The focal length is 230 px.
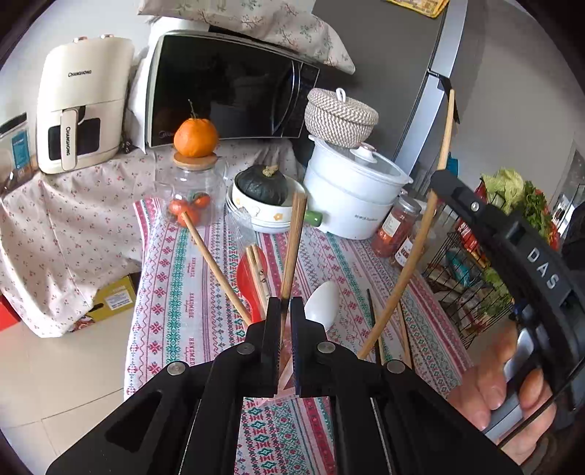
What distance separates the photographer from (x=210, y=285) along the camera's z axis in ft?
1.07

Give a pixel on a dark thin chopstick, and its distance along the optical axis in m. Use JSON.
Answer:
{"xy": [371, 311], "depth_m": 0.370}

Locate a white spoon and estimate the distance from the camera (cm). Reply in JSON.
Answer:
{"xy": [324, 303], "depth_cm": 19.2}

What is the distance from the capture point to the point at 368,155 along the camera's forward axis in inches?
17.78

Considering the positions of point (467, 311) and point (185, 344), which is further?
point (467, 311)

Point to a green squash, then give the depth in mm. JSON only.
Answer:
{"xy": [261, 185], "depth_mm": 402}

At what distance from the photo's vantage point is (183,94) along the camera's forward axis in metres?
0.34

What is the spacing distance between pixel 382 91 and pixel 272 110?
0.38 metres

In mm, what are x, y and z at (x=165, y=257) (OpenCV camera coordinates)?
(-200, 18, 336)

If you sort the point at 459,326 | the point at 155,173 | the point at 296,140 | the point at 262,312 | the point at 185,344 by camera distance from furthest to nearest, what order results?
the point at 296,140 → the point at 459,326 → the point at 155,173 → the point at 185,344 → the point at 262,312

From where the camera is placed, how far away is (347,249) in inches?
19.28

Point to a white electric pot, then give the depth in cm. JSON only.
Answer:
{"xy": [351, 197], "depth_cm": 43.0}

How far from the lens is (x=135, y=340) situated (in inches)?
8.87

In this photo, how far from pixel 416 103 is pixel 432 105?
2.09 inches

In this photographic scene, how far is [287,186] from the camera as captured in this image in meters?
0.49

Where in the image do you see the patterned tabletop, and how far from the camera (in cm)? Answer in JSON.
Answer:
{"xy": [176, 278], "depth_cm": 31.5}

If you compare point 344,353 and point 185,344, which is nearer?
point 344,353

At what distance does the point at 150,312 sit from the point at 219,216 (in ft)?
0.84

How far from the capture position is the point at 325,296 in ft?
0.63

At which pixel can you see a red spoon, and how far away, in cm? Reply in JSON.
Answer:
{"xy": [247, 281], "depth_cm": 17.2}

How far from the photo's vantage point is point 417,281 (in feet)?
1.54

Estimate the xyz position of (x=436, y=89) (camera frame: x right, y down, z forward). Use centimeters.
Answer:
(45.4, -47.5, 43.2)

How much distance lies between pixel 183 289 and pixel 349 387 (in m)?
0.30
